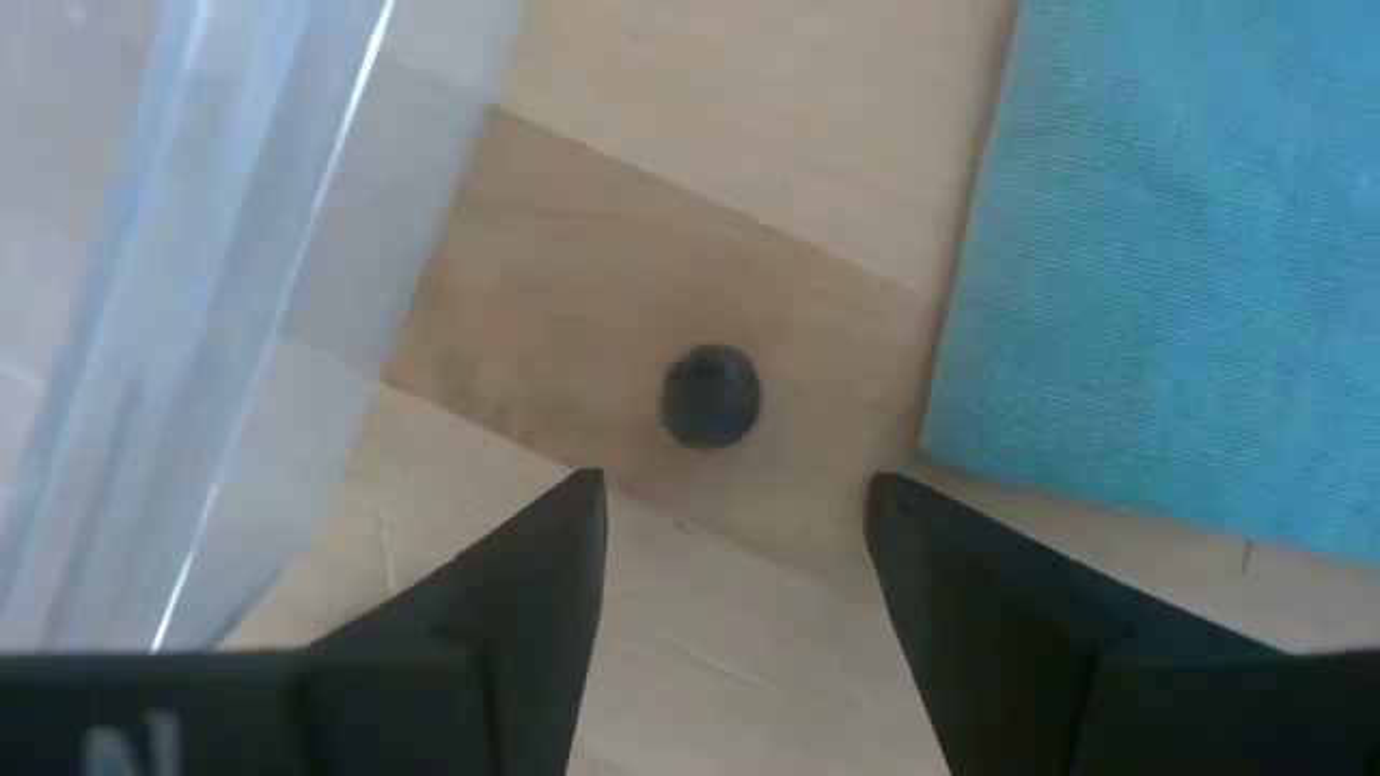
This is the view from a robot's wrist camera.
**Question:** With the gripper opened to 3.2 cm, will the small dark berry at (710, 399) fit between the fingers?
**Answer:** Yep.

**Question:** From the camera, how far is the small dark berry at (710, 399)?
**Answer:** 10.2 cm.

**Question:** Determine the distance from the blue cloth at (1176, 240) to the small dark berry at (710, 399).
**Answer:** 6.5 cm.

